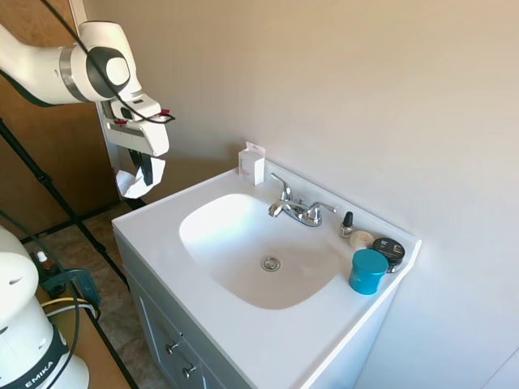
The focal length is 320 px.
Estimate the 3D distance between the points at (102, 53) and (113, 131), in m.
0.23
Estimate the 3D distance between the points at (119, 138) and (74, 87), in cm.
19.8
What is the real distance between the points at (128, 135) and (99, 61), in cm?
19.5
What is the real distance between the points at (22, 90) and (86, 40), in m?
0.14
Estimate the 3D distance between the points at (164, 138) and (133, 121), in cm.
6.9
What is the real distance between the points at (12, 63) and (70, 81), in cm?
8.0
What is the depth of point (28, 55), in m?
0.53
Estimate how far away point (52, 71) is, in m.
0.53
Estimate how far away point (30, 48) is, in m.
0.54
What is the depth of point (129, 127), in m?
0.69
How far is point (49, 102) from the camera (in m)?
0.57
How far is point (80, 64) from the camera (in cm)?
52.2
